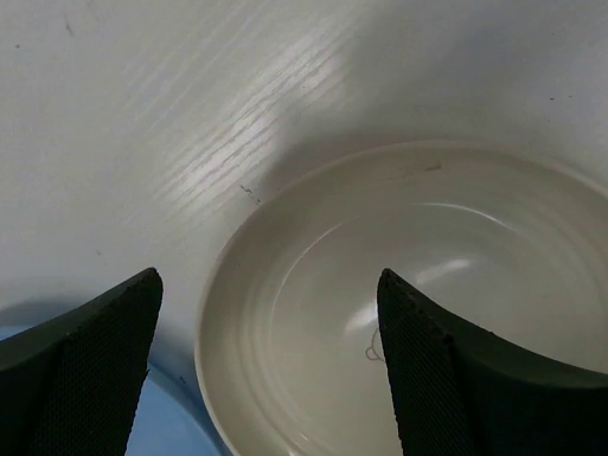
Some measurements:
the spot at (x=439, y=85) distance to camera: 18.2 centimetres.
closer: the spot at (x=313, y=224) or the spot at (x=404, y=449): The spot at (x=404, y=449).
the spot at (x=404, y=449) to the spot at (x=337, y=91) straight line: 13.1 centimetres.
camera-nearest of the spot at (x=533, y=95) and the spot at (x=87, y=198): The spot at (x=533, y=95).
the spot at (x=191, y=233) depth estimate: 21.7 centimetres.
